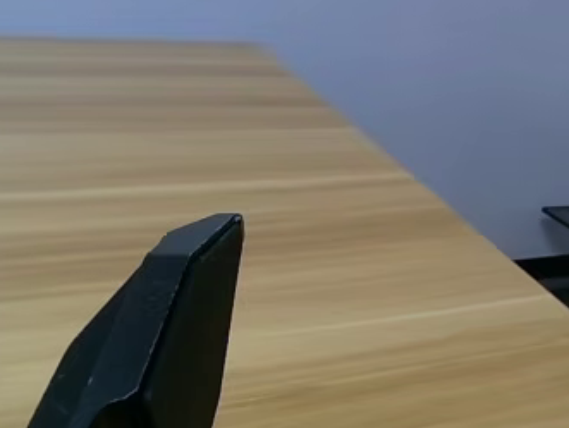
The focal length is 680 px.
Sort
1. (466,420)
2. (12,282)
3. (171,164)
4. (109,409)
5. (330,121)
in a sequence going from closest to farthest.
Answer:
(109,409) → (466,420) → (12,282) → (171,164) → (330,121)

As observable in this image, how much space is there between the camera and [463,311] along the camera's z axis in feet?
1.301

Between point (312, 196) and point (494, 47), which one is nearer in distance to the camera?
point (312, 196)

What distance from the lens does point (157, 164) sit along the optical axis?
1.969ft

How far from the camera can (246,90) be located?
0.841 m

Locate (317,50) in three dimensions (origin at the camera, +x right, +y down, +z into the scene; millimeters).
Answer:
(58, -284, 1181)

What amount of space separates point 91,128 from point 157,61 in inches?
8.91

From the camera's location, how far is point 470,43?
1260mm

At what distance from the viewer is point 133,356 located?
87 millimetres

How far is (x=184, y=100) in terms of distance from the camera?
0.792 metres

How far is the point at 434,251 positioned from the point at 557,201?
3.765ft

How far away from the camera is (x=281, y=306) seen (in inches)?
15.86

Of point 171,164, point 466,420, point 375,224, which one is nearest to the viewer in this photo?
point 466,420

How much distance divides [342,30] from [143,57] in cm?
41.7

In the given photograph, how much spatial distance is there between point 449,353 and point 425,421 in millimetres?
60

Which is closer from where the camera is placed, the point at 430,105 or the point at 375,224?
the point at 375,224

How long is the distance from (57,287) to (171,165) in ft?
0.657

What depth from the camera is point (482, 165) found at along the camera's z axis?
4.565 ft

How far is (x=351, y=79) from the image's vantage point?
1.221 meters

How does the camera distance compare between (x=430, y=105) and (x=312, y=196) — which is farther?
(x=430, y=105)

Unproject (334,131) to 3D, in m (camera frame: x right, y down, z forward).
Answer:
(0.054, -0.089, 0.728)

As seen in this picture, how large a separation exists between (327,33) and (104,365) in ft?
3.736

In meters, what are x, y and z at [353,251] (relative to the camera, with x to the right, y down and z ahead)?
(0.049, 0.026, 0.474)
